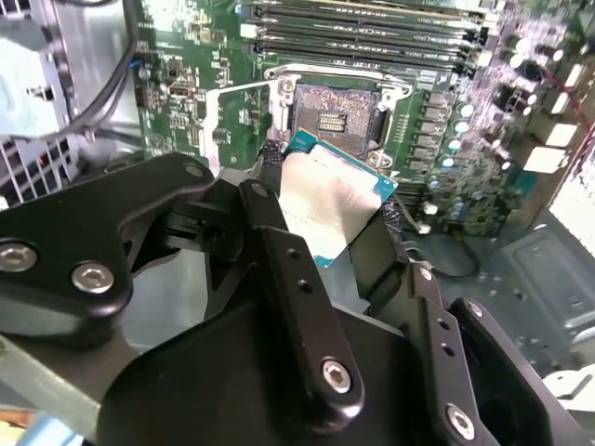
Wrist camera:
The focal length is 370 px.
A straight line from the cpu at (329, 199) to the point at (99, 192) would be 8.8 centimetres long.
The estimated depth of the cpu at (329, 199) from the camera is 14.6 centimetres.
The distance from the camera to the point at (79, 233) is 6.7 centimetres.
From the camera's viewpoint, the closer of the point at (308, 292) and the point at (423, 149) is the point at (308, 292).
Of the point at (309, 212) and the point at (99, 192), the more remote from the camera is the point at (309, 212).
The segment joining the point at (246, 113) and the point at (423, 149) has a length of 13.4 centimetres.
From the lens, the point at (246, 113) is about 27.0 centimetres away.
